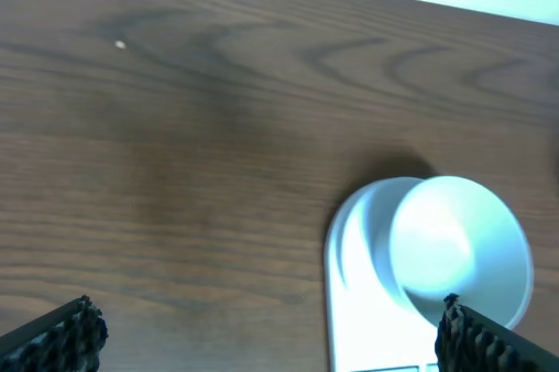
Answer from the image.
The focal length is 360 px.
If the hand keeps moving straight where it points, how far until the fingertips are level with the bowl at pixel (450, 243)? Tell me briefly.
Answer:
189 mm along the approach axis.
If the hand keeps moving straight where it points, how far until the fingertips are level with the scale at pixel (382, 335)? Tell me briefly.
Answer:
141 mm along the approach axis.
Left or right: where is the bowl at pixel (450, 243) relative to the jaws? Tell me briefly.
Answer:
That's right.
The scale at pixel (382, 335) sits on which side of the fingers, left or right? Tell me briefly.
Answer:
The scale at pixel (382, 335)? right.
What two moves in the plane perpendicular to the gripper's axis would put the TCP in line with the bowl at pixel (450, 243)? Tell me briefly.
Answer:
Shift 154 mm right and 98 mm down.
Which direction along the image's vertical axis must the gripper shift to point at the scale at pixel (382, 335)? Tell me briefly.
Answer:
Down, as the camera sees it.
